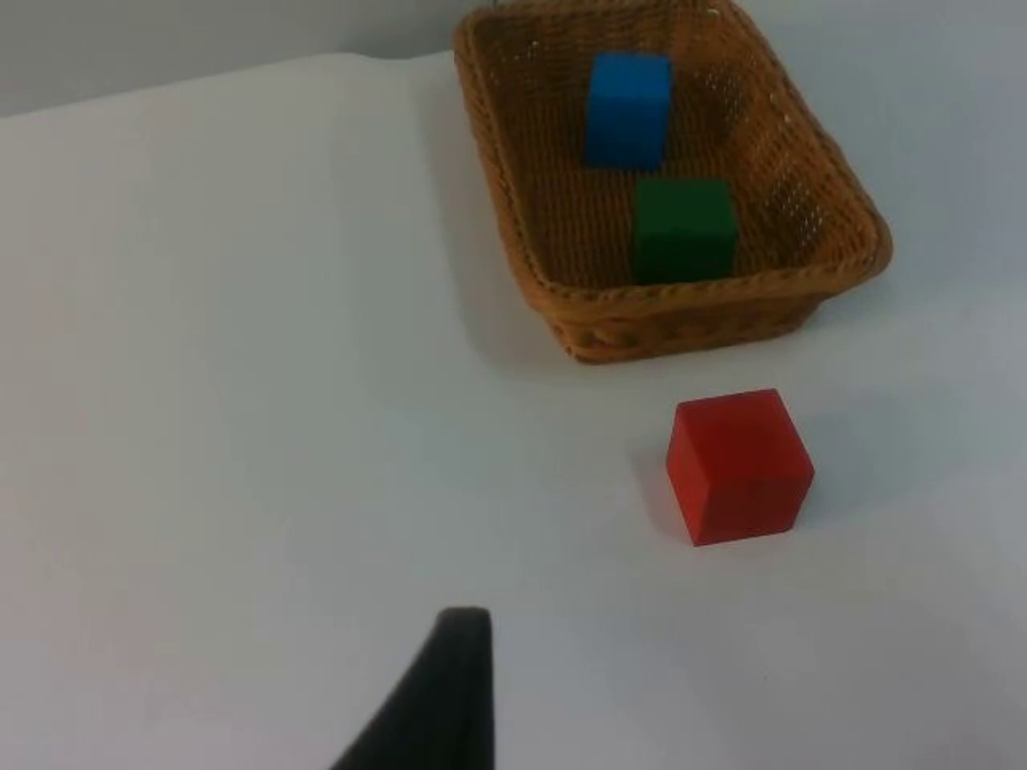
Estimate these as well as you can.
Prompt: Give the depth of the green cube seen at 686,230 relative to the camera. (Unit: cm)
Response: ~51.1 centimeters

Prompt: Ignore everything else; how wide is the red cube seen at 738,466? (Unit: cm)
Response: ~6.8 centimeters

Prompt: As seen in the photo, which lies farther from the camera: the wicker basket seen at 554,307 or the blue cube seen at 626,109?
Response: the blue cube

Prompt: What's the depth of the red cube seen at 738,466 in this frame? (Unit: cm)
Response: ~43.2 centimeters

